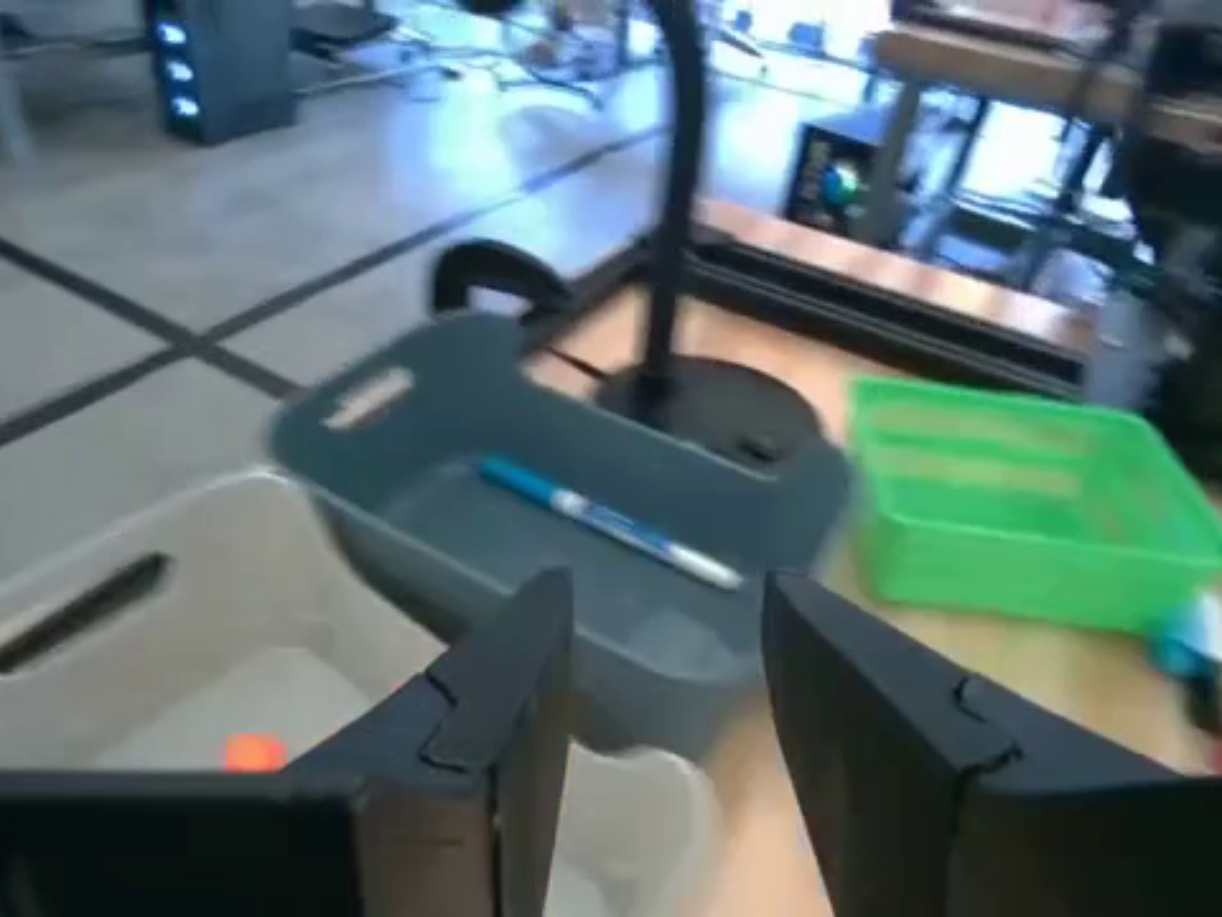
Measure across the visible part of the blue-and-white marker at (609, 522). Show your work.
Physical size ~ 13.7 cm
Edge pixels: (483, 463), (741, 585)
Size in the image = sqrt((741 - 483)**2 + (585 - 463)**2) = 285 px
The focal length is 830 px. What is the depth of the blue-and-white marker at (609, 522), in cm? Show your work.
Distance from the camera = focal length * physical size / size in the image = 830 * 13.7 / 285 = 39.9 cm
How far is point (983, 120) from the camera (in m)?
2.354
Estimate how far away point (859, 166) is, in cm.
217.1
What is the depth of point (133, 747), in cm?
28.4
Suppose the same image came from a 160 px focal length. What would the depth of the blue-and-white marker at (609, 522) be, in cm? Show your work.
Distance from the camera = focal length * physical size / size in the image = 160 * 13.7 / 285 = 7.7 cm
